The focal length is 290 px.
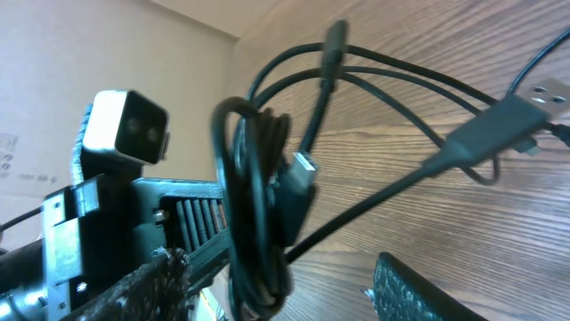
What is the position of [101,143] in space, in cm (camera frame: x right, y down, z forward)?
(-10.5, -0.9, 16.6)

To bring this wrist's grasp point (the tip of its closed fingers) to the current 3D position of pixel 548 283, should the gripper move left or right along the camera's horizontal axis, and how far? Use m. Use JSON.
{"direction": "right", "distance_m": 0.195}

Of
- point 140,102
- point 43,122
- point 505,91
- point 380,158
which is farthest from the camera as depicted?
point 43,122

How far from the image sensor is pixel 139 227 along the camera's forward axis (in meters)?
0.149

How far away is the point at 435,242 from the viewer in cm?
28.6

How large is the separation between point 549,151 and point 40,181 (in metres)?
1.034

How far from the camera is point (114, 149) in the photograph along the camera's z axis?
0.166 metres

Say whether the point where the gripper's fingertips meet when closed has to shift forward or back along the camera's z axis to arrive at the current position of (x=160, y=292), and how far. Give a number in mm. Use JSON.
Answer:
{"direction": "back", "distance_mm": 22}

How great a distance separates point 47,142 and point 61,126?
5.4cm

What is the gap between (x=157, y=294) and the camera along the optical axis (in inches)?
2.77

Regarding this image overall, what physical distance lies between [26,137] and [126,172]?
0.821 metres

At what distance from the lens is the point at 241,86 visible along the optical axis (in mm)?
878

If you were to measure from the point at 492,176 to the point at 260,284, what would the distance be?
0.808 ft

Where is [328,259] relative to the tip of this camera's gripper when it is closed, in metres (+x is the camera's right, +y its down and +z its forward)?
(0.066, 0.111, 0.321)

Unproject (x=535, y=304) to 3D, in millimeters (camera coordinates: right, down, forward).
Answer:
(189, 109, 214)

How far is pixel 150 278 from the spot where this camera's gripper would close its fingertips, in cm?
4.1

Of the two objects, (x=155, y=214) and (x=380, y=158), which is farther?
(x=380, y=158)

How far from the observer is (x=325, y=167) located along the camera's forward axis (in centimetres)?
46.0

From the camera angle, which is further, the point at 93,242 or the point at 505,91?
the point at 505,91

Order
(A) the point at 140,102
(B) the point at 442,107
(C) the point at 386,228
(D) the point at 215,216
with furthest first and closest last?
(C) the point at 386,228 → (B) the point at 442,107 → (A) the point at 140,102 → (D) the point at 215,216

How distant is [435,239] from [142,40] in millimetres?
957

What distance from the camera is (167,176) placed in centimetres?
94.6

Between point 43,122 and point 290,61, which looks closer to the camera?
point 290,61

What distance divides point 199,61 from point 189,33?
9.5 centimetres

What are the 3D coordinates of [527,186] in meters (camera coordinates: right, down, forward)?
(0.198, 0.022, 0.230)

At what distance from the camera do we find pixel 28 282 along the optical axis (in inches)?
6.12

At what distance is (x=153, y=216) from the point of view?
151 mm
